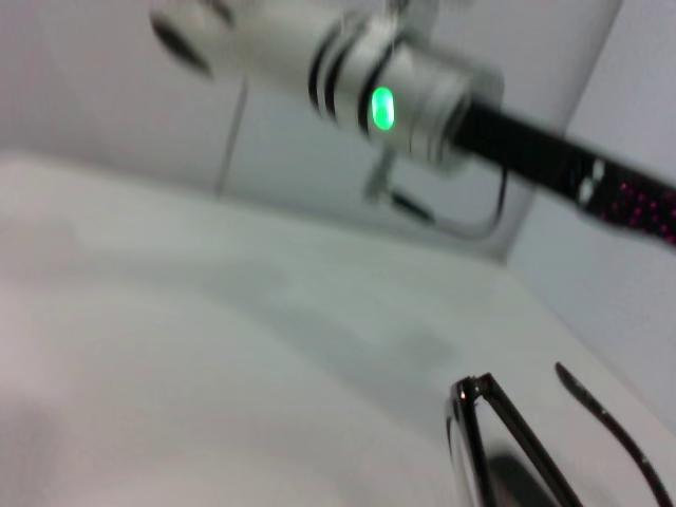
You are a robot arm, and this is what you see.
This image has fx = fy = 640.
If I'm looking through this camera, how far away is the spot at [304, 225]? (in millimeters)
797
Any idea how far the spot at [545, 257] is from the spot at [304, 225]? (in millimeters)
326
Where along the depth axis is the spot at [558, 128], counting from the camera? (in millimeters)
817
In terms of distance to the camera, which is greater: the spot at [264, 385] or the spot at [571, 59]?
spot at [571, 59]
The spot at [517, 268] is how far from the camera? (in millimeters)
913
